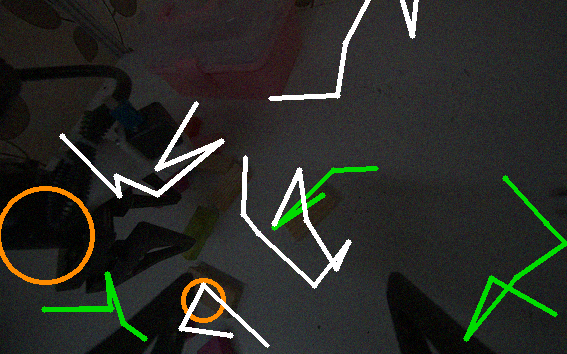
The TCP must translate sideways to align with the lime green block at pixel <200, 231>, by 117 mm to the left.
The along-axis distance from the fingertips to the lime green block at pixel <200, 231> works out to 141 mm.
